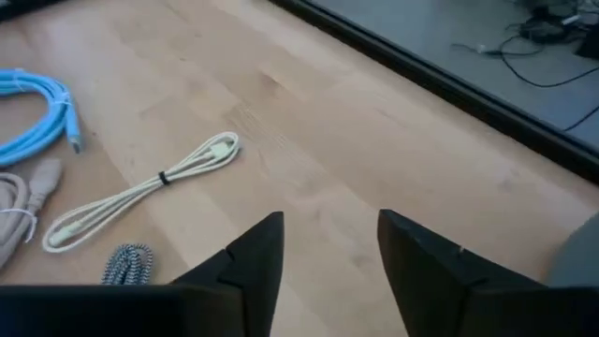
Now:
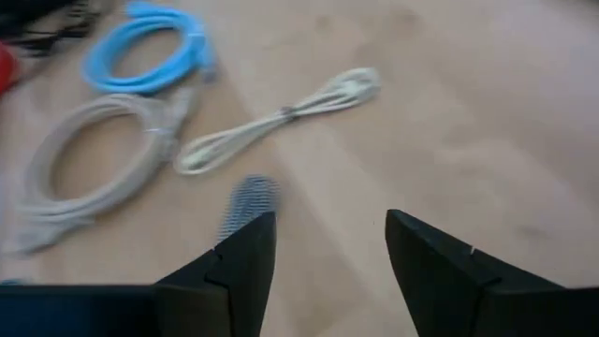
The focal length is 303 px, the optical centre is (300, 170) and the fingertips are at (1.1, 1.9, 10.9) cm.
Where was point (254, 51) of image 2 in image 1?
[127, 117]
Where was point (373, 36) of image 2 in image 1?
[239, 100]
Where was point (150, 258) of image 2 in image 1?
out of view
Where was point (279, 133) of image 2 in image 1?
[152, 199]
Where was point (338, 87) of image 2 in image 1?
[207, 150]
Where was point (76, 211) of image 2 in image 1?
out of view
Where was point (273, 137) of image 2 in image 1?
[146, 203]
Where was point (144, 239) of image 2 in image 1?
out of view
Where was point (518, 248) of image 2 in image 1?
[356, 277]
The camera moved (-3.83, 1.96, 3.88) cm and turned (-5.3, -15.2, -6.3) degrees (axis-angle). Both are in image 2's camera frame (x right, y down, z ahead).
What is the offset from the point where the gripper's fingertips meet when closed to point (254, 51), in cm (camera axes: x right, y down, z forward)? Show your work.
In image 1: (127, 117)
Lens distortion: small
With the camera's turn undone = (127, 117) rotated by (5.3, 15.2, 6.3) degrees = (226, 81)
Shift in y = 81 - 51 = 30 px
Pixels from centre = 81 - 170 = -89 px
Depth = (focal length · move down - pixels from centre · move ahead) / shift = (303 · 1.96 - (-89) · 3.88) / 30 = (593.88 - (-345.32)) / 30 = 939.2 / 30 = 31.3 cm
Right of the camera = (x - centre x) · depth / focal length = (254 - 300) · 31.3 / 303 = -4.8 cm
Down from the camera = (y - centre y) · depth / focal length = (51 - 170) · 31.3 / 303 = -12.3 cm
From the fingertips = (right, down, depth) - fingertips = (-4.8, -12.3, 31.3) - (1.1, 1.9, 10.9) = (-5.9, -14.2, 20.4) cm
Between the fingers? no
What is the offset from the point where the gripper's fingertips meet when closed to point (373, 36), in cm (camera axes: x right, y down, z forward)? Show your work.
In image 1: (239, 100)
Lens distortion: small
With the camera's turn undone = (239, 100) rotated by (5.3, 15.2, 6.3) degrees = (329, 69)
Shift in x = 329 - 373 = -44 px
Pixels from centre = 329 - 300 = 29 px
Depth = (focal length · move right - pixels from centre · move ahead) / shift = (303 · (-3.83) - 29 · 3.88) / (-44) = (-1160.49 - 112.52) / (-44) = -1273.01 / (-44) = 28.9 cm
Right of the camera = (x - centre x) · depth / focal length = (373 - 300) · 28.9 / 303 = 7.0 cm
Down from the camera = (y - centre y) · depth / focal length = (36 - 170) · 28.9 / 303 = -12.8 cm
From the fingertips = (right, down, depth) - fingertips = (7.0, -12.8, 28.9) - (1.1, 1.9, 10.9) = (5.9, -14.7, 18.0) cm
Between the fingers? no
